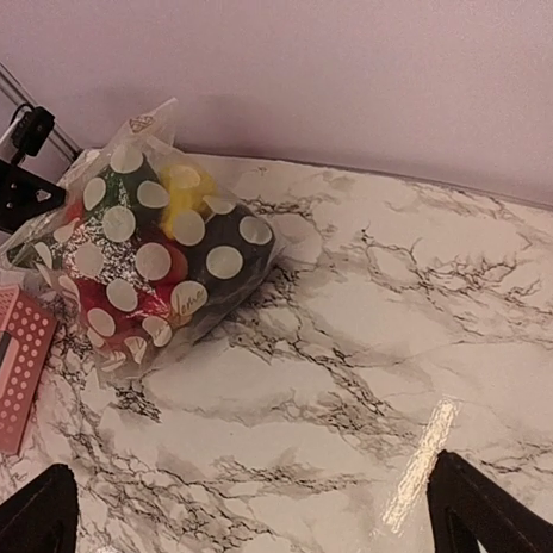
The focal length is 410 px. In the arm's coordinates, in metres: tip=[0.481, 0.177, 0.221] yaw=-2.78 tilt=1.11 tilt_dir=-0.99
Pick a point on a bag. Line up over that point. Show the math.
Bag: pixel (151, 258)
Going straight down, the gripper lands at: (370, 512)
Offset right in the picture ≈ -0.127 m
Offset up in the picture ≈ 0.190 m
Picture right, in the arm's axes = (cos(yaw), sin(yaw)) = (cos(-2.78), sin(-2.78)) = (-0.935, -0.354)
Picture up, in the arm's axes = (-sin(yaw), cos(yaw)) = (0.354, -0.935)
Move = offset right × picture right + offset up × picture up = -0.127 × (-0.935, -0.354) + 0.190 × (0.354, -0.935) = (0.186, -0.133) m
New position = tip + move = (0.481, 0.177) + (0.186, -0.133) = (0.667, 0.044) m
Length of the move = √(0.186² + (-0.133)²) = 0.229 m
Already lined up (within 0.02 m)? 0.229 ≥ 0.02, so no
